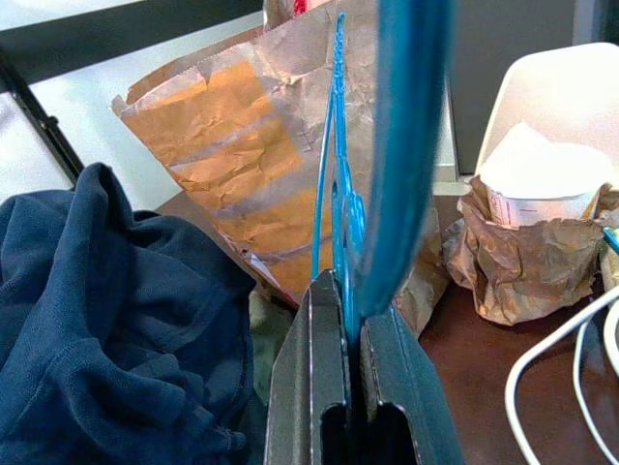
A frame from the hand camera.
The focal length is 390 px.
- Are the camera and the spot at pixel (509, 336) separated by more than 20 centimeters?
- yes
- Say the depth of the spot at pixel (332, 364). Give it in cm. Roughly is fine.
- 7 centimeters
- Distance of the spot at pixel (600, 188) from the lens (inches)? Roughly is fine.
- 11 inches
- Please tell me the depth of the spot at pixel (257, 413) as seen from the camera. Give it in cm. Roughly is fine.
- 29 centimeters
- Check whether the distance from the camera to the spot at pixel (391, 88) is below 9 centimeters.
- yes
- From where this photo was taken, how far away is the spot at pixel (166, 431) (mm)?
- 227 millimeters
